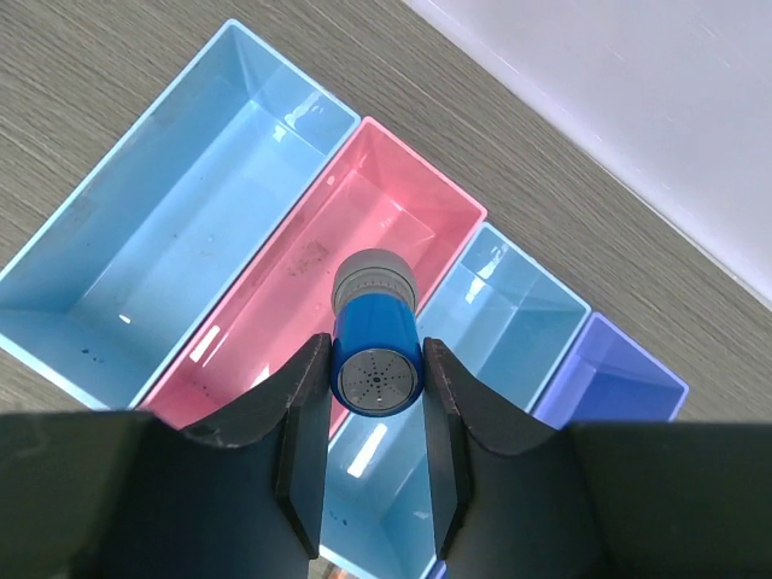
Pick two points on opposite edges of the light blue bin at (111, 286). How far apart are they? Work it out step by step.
Physical span ≈ 16.6 cm
Opposite edges: (42, 373), (288, 61)
Apparent span = √((288 − 42)² + (373 − 61)²) = 397 px
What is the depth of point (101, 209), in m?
0.215
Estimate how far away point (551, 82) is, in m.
0.303
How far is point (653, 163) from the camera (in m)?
0.313
